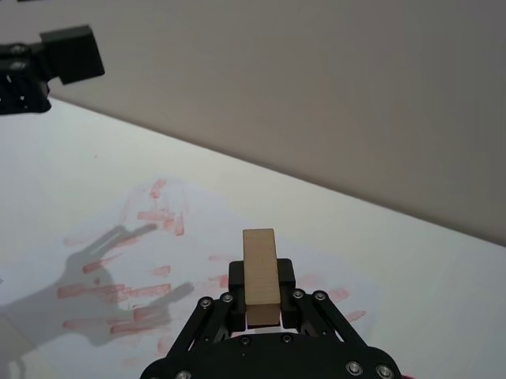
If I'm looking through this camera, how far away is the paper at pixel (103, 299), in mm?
266
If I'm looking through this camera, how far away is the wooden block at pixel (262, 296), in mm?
157
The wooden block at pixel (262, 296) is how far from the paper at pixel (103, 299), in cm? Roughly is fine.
18
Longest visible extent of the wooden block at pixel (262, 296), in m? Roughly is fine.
0.05
